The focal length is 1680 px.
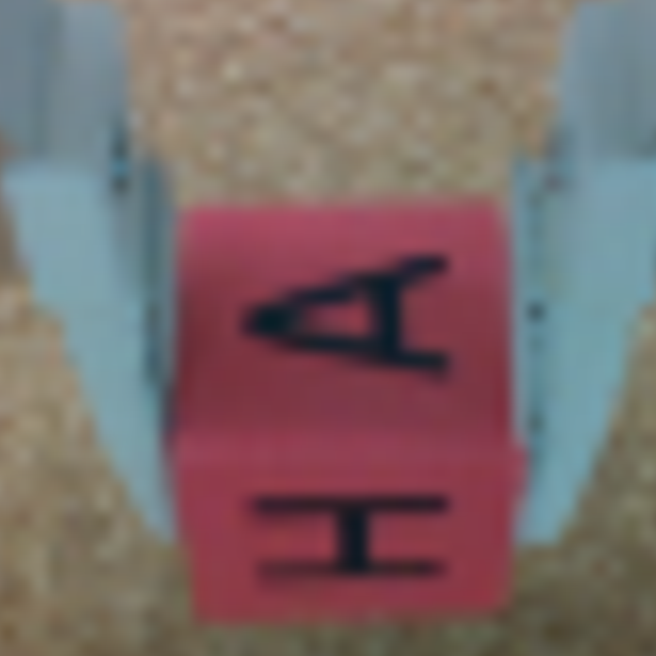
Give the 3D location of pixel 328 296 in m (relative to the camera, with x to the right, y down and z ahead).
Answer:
(0.000, -0.003, 0.179)

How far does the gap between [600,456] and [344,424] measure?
0.104 m

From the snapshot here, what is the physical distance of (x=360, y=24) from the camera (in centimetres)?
32.4

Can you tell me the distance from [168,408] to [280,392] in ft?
0.038

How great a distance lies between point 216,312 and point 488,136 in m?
0.138

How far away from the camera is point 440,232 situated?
0.600ft

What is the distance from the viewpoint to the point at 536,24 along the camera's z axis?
1.061ft

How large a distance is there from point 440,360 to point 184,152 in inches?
5.54

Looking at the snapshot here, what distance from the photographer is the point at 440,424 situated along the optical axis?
0.171 meters

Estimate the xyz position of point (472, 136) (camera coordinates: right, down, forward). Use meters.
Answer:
(0.026, -0.035, 0.307)

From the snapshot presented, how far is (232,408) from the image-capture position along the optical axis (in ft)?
0.567

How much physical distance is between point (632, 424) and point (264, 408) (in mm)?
112

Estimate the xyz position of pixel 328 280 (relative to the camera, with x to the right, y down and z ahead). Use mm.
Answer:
(0, -5, 180)

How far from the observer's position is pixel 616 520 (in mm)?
259

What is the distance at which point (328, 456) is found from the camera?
0.560ft

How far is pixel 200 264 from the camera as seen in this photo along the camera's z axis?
0.598 ft

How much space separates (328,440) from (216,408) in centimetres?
1.2

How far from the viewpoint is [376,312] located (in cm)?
17.8
